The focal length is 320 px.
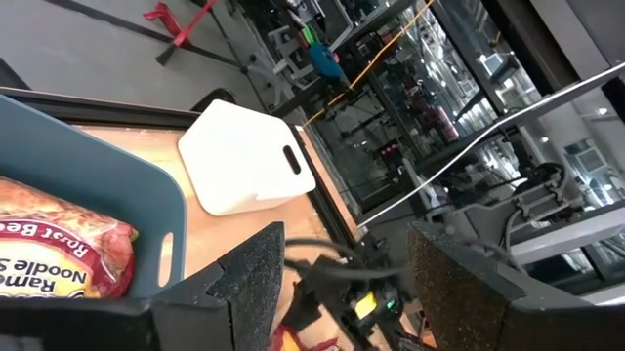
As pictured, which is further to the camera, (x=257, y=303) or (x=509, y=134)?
(x=509, y=134)

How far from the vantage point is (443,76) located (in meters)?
3.18

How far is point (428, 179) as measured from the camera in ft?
3.83

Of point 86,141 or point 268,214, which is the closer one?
point 86,141

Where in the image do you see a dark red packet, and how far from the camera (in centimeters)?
(58,248), 20.8 centimeters

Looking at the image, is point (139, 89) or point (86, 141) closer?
point (86, 141)

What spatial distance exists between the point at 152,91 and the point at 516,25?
2.94 meters

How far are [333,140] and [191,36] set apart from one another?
1794 mm

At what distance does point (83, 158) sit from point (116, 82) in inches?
61.49

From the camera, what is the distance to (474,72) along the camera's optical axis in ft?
9.97

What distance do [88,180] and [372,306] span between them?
292 mm

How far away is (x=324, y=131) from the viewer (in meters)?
3.60

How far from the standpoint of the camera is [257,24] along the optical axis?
10.884 ft

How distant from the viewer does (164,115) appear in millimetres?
416

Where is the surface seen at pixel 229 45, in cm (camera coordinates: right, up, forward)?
(-77.3, 119.8, 281.8)

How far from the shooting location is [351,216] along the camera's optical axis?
2.637 ft

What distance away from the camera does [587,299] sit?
2.77m

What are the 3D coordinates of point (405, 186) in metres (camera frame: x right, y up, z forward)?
(0.339, -0.030, 1.188)
